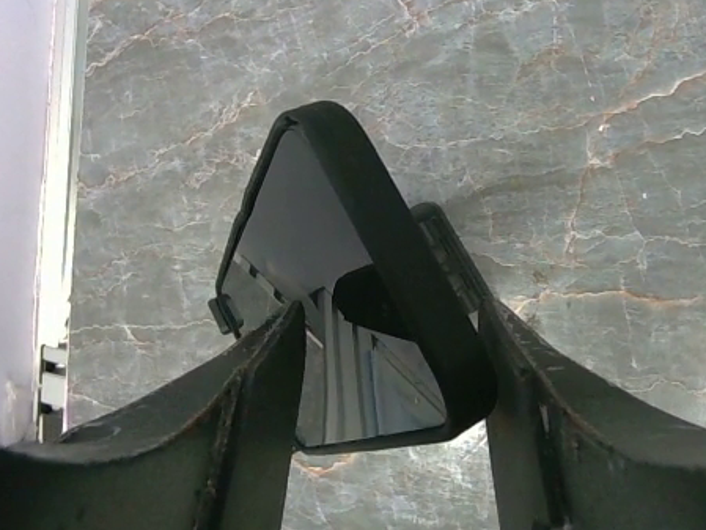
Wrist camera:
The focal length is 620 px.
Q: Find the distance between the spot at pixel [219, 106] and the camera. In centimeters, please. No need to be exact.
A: Depth: 35 centimeters.
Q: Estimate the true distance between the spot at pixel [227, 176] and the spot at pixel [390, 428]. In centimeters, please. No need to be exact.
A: That's roughly 24 centimeters.
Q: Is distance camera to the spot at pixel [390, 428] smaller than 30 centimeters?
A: yep
